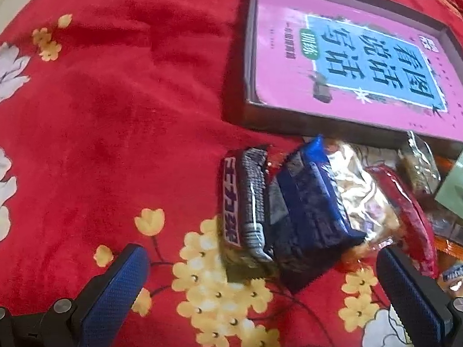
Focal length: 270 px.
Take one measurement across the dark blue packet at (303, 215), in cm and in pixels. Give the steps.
Actual span ≈ 6.4 cm
Edges: (282, 166), (328, 269)
Span in the image = √((328 - 282)² + (269 - 166)²) = 113 px
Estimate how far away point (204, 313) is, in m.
0.138
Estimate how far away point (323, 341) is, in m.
0.141
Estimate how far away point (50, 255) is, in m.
0.135
